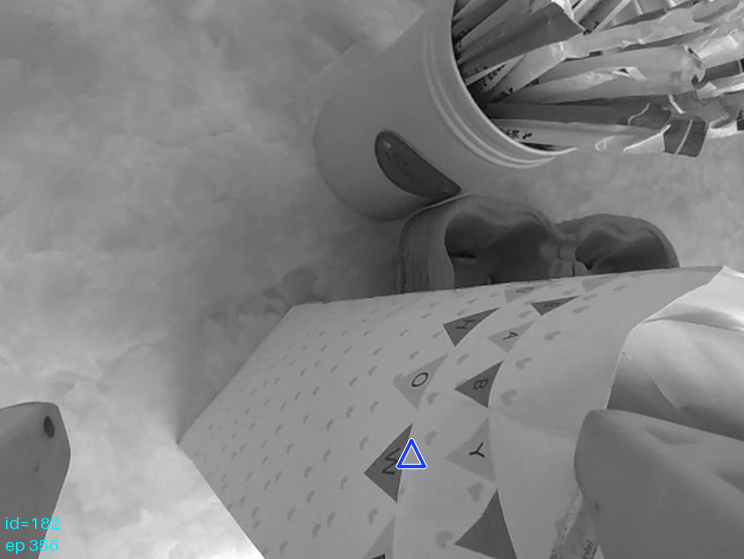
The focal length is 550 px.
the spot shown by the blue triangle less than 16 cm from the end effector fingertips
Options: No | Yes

Yes

